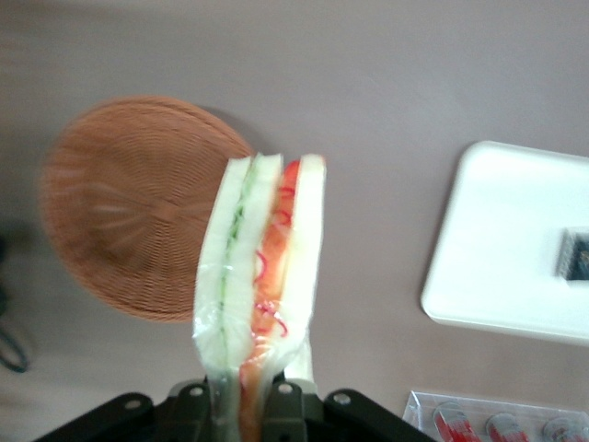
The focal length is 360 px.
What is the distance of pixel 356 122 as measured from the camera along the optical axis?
0.470m

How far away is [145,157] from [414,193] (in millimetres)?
366

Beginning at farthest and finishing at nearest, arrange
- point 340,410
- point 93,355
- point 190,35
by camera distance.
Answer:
point 93,355 → point 190,35 → point 340,410

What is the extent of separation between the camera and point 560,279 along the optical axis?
0.528 metres

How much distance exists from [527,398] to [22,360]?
82.9 cm

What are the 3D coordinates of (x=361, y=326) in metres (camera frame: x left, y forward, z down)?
(-0.100, 0.554, 0.156)

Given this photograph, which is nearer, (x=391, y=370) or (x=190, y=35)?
(x=190, y=35)

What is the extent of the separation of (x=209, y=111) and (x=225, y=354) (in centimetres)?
40.3

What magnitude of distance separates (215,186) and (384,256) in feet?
0.850

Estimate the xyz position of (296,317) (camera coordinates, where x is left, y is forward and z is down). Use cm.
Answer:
(0.0, 13.4, 3.4)

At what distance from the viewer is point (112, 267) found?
19.76 inches

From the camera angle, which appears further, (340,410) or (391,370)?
(391,370)

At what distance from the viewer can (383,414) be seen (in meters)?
0.102

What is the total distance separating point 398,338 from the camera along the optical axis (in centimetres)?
56.0

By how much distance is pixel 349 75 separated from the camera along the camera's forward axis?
454 millimetres

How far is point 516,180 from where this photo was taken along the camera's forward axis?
48.7 cm

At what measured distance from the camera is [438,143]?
0.477 m
